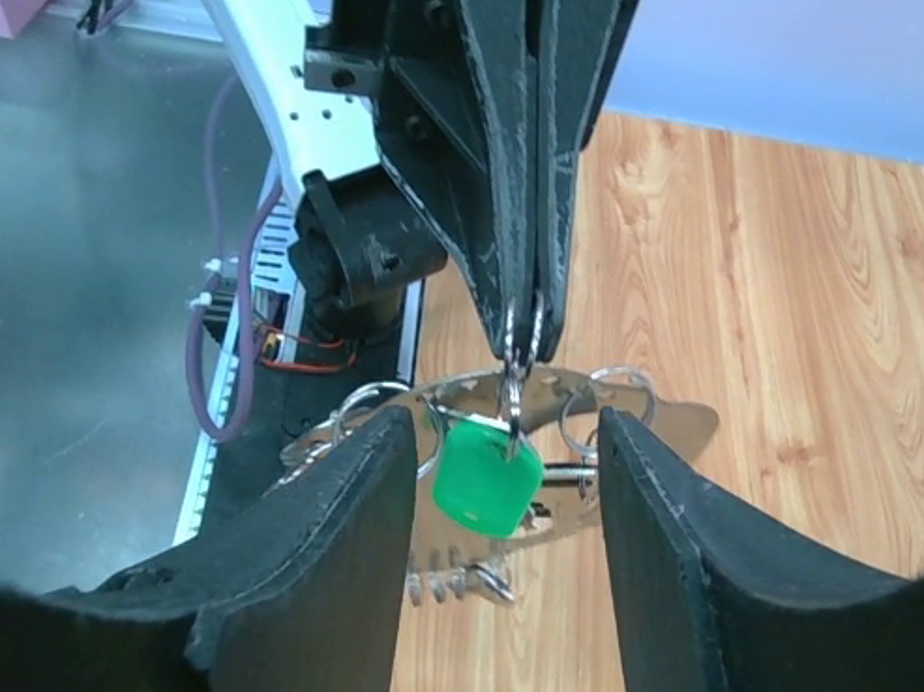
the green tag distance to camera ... 15.6cm
